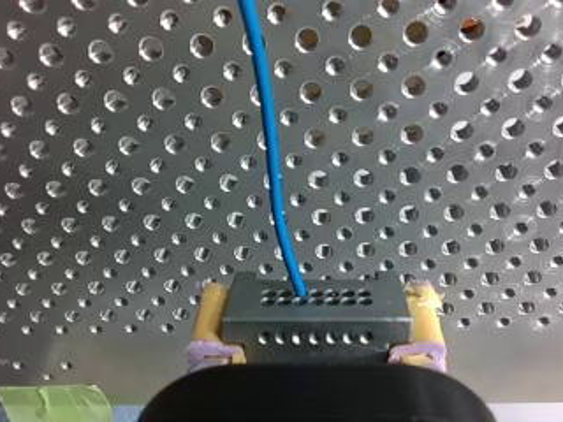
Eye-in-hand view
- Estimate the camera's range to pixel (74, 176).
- Along the camera's viewing axis, pixel (74, 176) is 245 mm out.
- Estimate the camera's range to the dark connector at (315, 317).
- Along the camera's viewing axis, the dark connector at (315, 317) is 109 mm out.
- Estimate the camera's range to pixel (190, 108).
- Along the camera's viewing axis, pixel (190, 108) is 220 mm out.
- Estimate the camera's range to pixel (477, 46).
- Along the camera's viewing axis, pixel (477, 46) is 195 mm out.
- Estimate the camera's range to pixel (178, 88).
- Along the camera's viewing axis, pixel (178, 88) is 216 mm out.
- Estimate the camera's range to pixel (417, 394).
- Along the camera's viewing axis, pixel (417, 394) is 80 mm out.
